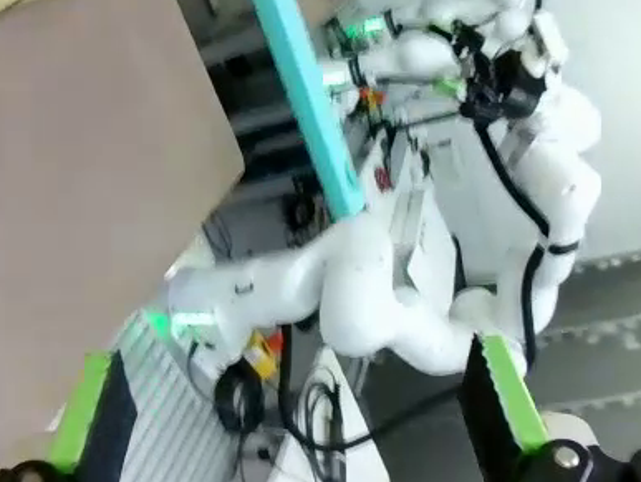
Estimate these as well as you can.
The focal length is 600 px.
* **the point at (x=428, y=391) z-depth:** 11.9 feet
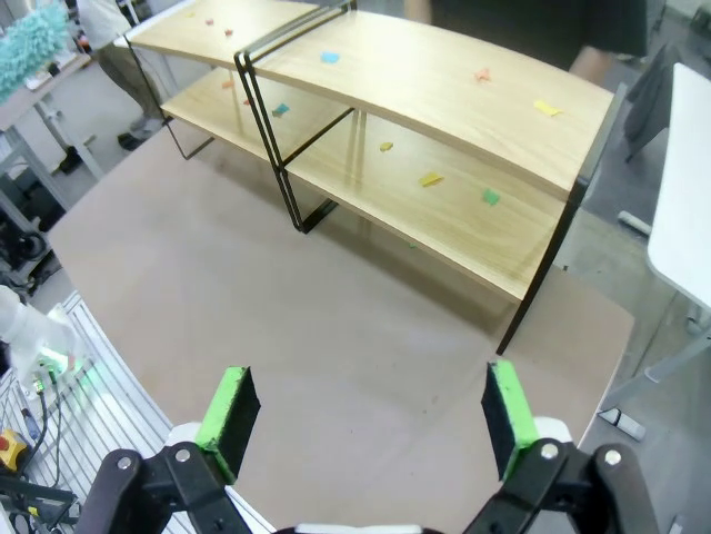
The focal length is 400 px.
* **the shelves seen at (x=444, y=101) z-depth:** 1.2 feet
